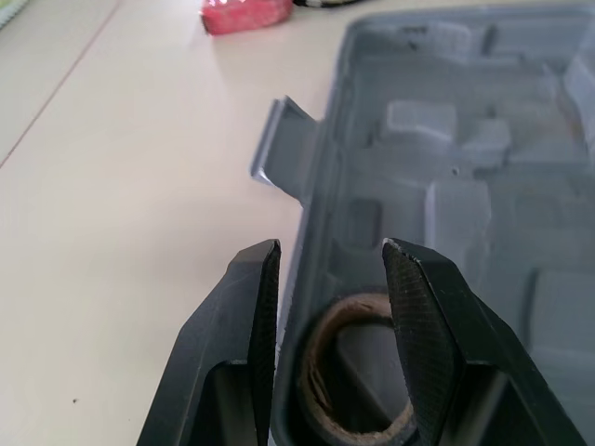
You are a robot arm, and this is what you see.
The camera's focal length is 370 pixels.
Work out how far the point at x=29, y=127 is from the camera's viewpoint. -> 9.0 inches
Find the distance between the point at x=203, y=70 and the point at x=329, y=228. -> 5.9 inches
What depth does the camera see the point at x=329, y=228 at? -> 5.3 inches
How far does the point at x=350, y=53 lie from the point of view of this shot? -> 7.1 inches
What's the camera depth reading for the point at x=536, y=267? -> 4.7 inches
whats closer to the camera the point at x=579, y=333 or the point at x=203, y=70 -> The point at x=579, y=333
